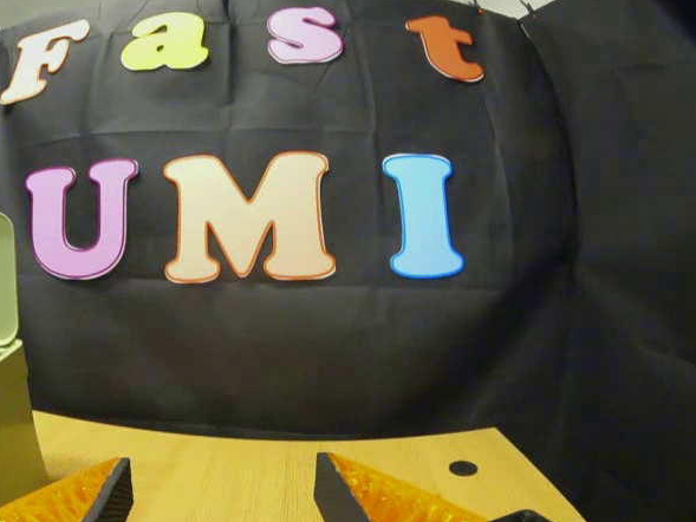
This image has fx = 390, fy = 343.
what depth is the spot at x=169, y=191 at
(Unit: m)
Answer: 0.736 m
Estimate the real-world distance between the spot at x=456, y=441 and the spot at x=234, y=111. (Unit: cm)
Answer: 88.6 cm
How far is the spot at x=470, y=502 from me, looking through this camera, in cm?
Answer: 44.9 cm
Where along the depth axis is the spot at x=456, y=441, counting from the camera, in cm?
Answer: 65.4 cm
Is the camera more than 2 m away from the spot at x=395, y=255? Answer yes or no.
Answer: no
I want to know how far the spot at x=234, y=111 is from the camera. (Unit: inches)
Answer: 31.0 in
